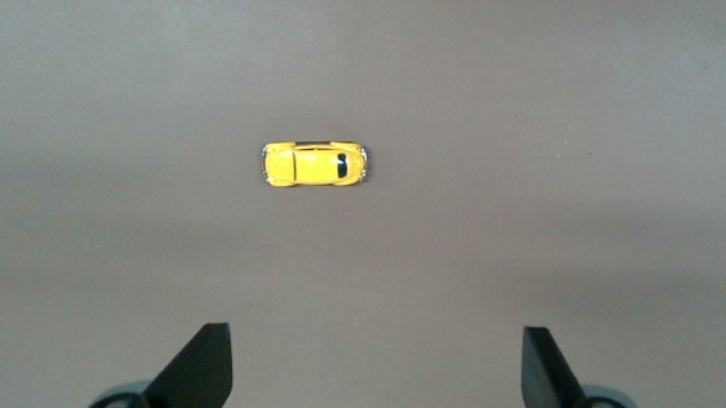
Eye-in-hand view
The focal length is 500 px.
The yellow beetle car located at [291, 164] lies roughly 36.7 cm from the fingertips.
